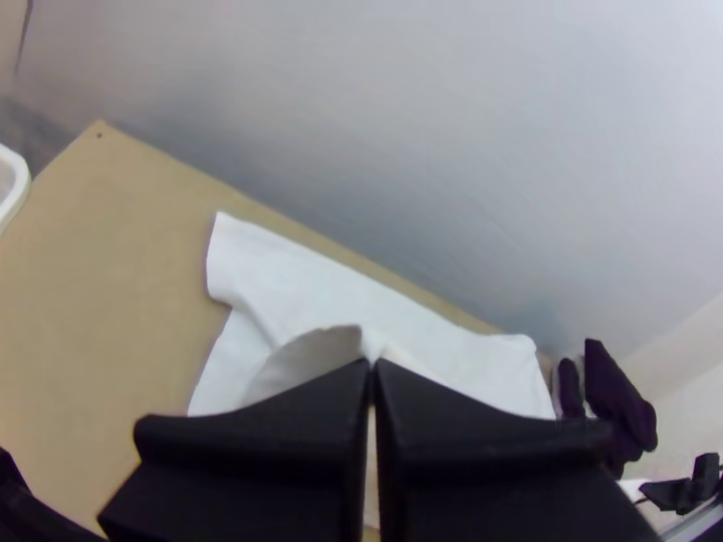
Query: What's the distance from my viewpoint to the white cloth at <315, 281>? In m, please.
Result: 0.409 m.
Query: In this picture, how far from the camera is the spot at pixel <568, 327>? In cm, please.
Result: 81.3 cm.
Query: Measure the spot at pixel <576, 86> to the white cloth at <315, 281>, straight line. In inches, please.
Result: 18.2 in.
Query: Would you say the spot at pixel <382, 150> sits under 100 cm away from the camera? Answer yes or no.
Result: Yes.
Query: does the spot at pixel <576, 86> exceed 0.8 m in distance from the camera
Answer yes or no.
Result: No.
